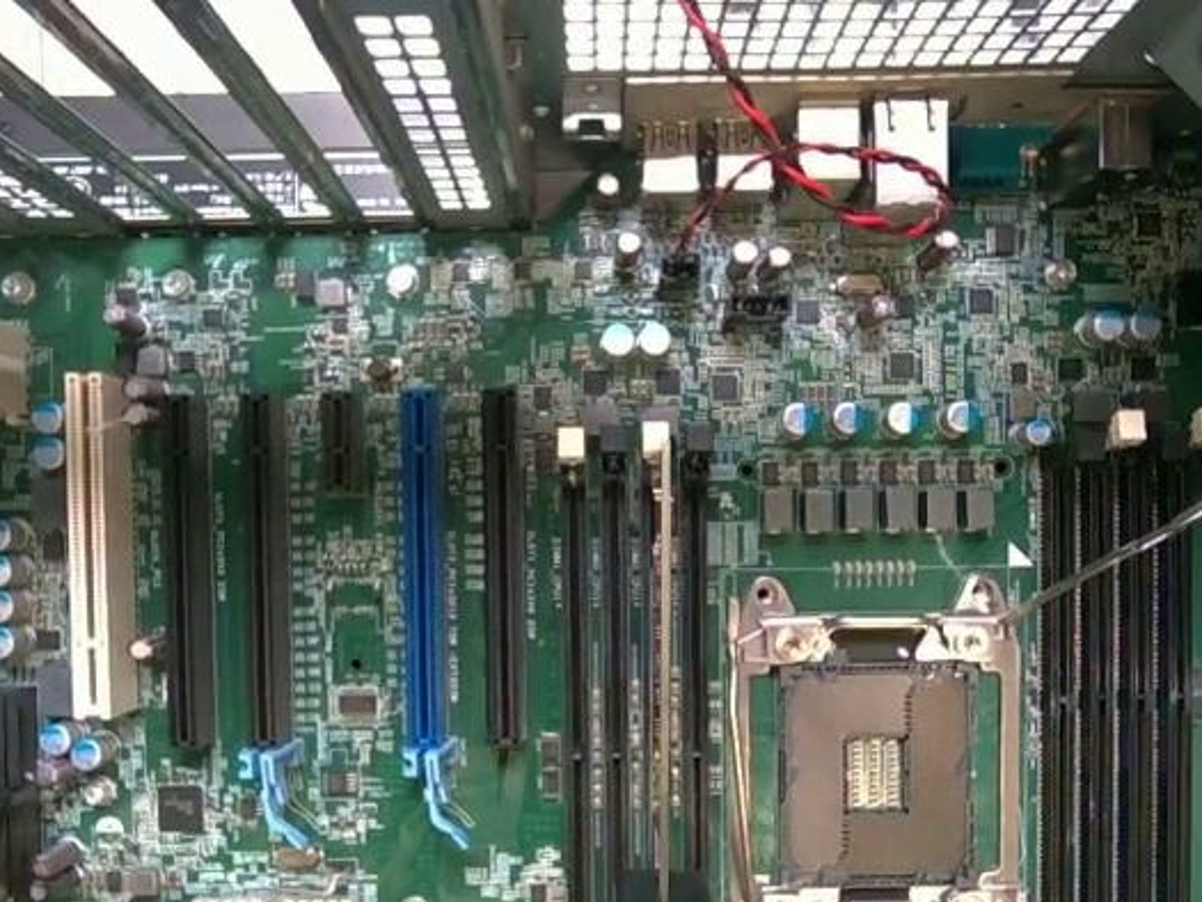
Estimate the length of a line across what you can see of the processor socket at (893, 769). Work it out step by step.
Real size ≈ 7.7 cm
Edges: (731, 769), (1022, 769)
Size in pixels = 1022 - 731 = 291 px
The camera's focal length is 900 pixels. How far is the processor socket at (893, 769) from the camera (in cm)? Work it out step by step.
Depth = focal length · real size / size in pixels = 900 · 7.7 / 291 = 23.8 cm
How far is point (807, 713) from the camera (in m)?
0.24
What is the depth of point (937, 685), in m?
0.24
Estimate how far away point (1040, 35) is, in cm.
18.5
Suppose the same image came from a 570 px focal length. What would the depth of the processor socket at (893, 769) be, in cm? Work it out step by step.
Depth = focal length · real size / size in pixels = 570 · 7.7 / 291 = 15.1 cm
